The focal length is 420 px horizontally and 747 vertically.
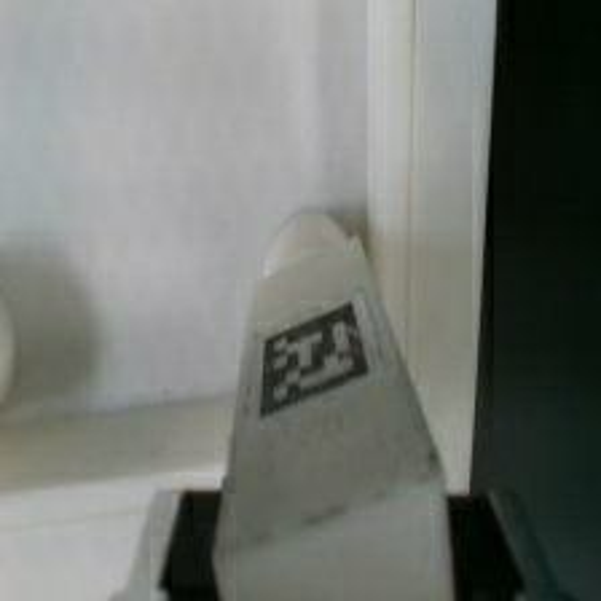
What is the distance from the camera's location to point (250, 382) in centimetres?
8.1

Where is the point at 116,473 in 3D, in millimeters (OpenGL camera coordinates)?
(-56, -30, -127)

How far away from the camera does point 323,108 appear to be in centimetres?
13.3

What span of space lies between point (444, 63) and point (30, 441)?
0.144 meters

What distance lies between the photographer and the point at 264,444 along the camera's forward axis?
69 millimetres

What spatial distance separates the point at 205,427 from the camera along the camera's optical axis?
0.138m

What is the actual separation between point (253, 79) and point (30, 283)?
0.266 feet

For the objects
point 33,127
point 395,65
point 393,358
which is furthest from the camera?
point 33,127

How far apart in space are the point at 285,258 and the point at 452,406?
5.6cm

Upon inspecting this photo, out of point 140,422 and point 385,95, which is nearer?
point 385,95

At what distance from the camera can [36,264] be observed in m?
0.136

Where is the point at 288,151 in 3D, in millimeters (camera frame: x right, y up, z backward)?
(-5, 26, -134)

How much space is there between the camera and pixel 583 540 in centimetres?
17.4

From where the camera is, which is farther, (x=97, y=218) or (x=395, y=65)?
(x=97, y=218)

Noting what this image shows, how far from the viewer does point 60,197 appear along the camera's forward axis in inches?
5.23

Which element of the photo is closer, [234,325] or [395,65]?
[395,65]

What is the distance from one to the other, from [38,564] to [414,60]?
0.135 m

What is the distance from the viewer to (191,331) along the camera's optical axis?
0.144m

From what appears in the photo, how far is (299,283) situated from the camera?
0.341ft

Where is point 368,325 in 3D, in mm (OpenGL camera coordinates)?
(13, -3, -85)

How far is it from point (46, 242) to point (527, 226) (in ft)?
0.519

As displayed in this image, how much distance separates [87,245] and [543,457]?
6.68 inches

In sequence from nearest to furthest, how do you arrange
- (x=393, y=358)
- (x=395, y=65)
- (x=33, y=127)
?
(x=393, y=358) → (x=395, y=65) → (x=33, y=127)
